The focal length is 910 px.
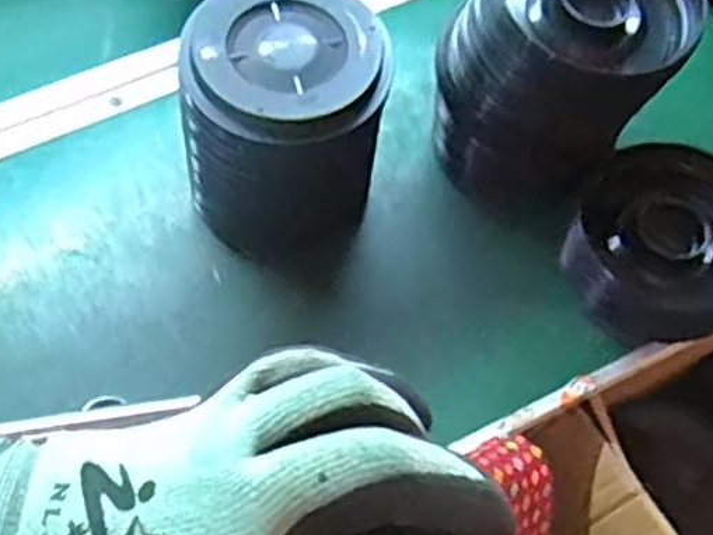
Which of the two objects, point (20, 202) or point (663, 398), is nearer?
point (20, 202)

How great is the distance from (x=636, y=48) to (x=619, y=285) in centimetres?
14.9

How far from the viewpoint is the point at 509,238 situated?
0.653m

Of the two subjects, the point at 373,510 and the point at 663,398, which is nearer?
the point at 373,510

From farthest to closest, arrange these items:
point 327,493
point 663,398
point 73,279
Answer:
point 663,398, point 73,279, point 327,493

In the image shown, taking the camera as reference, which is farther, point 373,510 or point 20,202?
point 20,202

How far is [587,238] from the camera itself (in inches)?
23.66

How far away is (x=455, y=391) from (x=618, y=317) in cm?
11.6

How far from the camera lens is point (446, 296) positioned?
63.4cm

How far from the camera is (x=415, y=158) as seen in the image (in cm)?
66.7

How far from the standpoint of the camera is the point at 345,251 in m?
0.634

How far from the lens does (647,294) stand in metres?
0.600

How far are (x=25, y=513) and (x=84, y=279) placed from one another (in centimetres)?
39.7

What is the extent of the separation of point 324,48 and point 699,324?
0.295m

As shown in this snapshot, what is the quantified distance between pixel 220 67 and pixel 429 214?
208 mm

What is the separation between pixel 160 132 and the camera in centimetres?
64.4

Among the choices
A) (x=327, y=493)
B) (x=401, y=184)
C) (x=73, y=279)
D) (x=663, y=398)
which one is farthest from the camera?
(x=663, y=398)

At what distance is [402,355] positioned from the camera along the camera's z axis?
0.611 meters

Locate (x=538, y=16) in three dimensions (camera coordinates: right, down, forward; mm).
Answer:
(108, -150, 555)

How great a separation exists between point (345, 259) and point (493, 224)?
111mm

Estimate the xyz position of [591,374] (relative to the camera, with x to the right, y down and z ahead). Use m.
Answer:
(0.150, 0.069, 0.596)

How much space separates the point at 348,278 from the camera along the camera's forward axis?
0.629 meters

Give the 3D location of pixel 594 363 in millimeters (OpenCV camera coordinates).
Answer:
(154, 63, 606)
